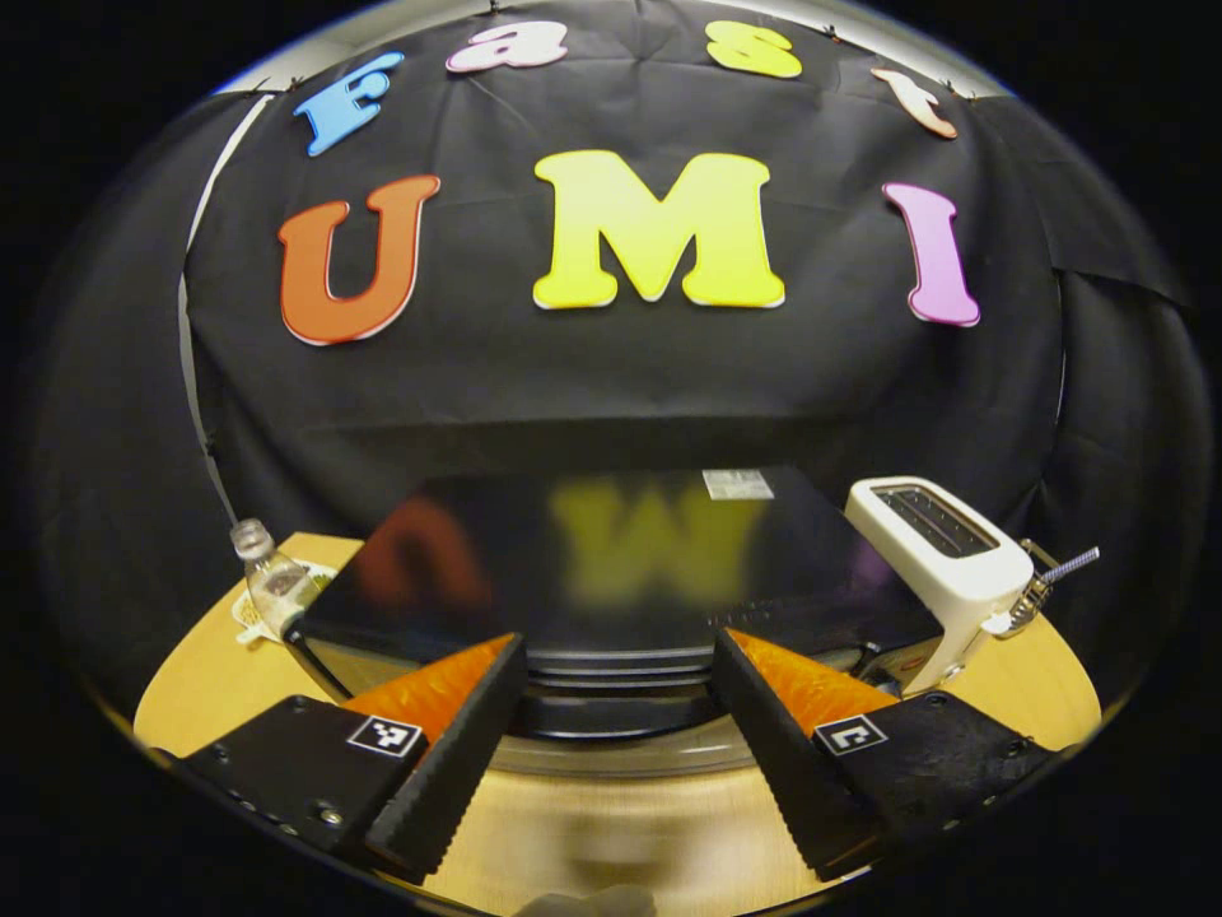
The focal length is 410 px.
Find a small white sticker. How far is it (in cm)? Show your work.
Pixel: (737, 484)
Edges: (705, 485), (768, 485)
Apparent size = 768 - 705 = 63 px
True size ≈ 4.4 cm
Depth = focal length × true size / apparent size = 410 × 4.4 / 63 = 28.6 cm
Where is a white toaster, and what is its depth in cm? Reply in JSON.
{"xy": [943, 559], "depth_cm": 21.2}
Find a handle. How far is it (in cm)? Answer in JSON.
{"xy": [611, 711], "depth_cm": 13.1}
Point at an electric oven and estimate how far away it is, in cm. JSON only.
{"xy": [605, 573], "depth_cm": 18.5}
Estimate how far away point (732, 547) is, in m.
0.20
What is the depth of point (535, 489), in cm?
27.3
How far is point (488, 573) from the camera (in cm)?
18.6
